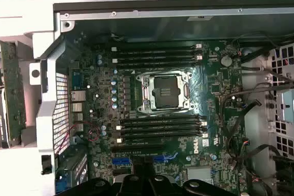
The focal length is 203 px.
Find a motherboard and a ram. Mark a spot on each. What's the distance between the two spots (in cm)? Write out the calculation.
Motherboard: at (215, 89), depth ≈ 36.4 cm
Ram: at (14, 95), depth ≈ 31.6 cm
Offset in the image plane ≈ 33.6 cm
Depth offset = 36.4 - 31.6 = 4.8 cm
Total distance = √(offset in the image plane² + depth offset²) = √(33.6² + 4.8²) = 33.9 cm
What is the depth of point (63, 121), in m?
0.29
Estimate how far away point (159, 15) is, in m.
0.22
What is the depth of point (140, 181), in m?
0.10
